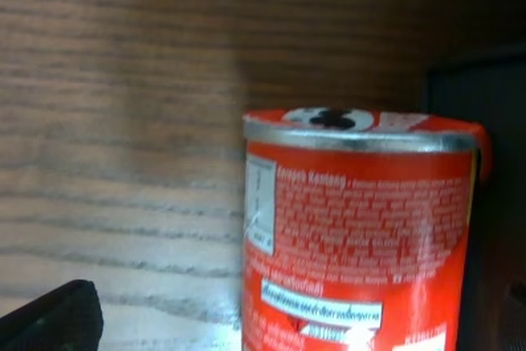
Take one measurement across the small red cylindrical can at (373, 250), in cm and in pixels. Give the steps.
True span ≈ 5.9 cm
Edge pixels: (244, 249), (465, 251)
Apparent span = √((465 − 244)² + (251 − 249)²) = 221 px
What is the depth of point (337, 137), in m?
0.098
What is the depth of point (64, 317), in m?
0.082
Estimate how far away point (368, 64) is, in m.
0.163
